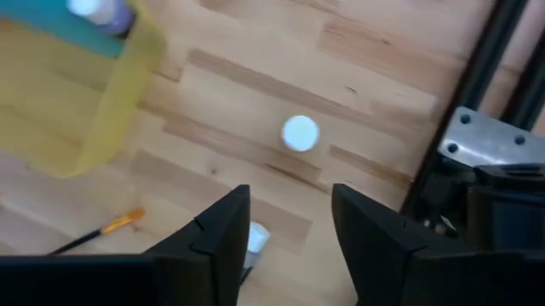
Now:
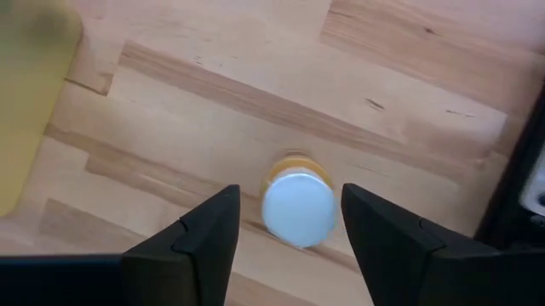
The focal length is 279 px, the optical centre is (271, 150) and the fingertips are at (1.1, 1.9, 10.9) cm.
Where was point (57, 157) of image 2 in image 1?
[145, 122]
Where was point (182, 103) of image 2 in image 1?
[227, 87]
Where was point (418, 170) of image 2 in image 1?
[378, 132]
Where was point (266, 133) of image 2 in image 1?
[280, 107]
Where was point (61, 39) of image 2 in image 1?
[156, 46]
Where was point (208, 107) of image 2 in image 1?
[244, 90]
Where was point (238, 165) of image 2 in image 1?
[262, 127]
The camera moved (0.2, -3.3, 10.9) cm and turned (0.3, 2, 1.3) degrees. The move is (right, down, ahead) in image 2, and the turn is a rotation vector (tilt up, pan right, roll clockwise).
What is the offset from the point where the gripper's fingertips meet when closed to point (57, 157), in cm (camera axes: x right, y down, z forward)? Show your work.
Same point in image 1: (145, 122)
Lens distortion: small
With the camera's turn undone = (145, 122) rotated by (-0.3, -2, -1.3) degrees = (133, 126)
Shift in x = 133 - 57 = 76 px
Pixels from centre = 133 - 271 = -138 px
Depth = (focal length * move right - pixels from centre * move ahead) / shift = (279 * 0.2 - (-138) * 10.9) / 76 = (55.8 - (-1504.2)) / 76 = 1560 / 76 = 20.5 cm
Right of the camera ~ -15.9 cm
Down from the camera ~ 0.6 cm
From the fingertips = (right, down, depth) - fingertips = (-15.9, 0.6, 20.5) - (1.1, 1.9, 10.9) = (-17.0, -1.3, 9.6) cm
If I closed now, would that point be between the fingertips? no
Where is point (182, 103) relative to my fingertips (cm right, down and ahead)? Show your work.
Same point in image 1: (227, 87)
Lens distortion: small
With the camera's turn undone = (227, 87) rotated by (-0.3, -2, -1.3) degrees = (216, 89)
Shift in x = 216 - 182 = 34 px
Pixels from centre = 216 - 271 = -55 px
Depth = (focal length * move right - pixels from centre * move ahead) / shift = (279 * 0.2 - (-55) * 10.9) / 34 = (55.8 - (-599.5)) / 34 = 655.3 / 34 = 19.3 cm
Right of the camera = (x - centre x) * depth / focal length = (182 - 271) * 19.3 / 279 = -6.2 cm
Down from the camera = (y - centre y) * depth / focal length = (103 - 150) * 19.3 / 279 = -3.3 cm
From the fingertips = (right, down, depth) - fingertips = (-6.2, -3.3, 19.3) - (1.1, 1.9, 10.9) = (-7.3, -5.2, 8.4) cm
If I closed now, would that point be between the fingertips? no
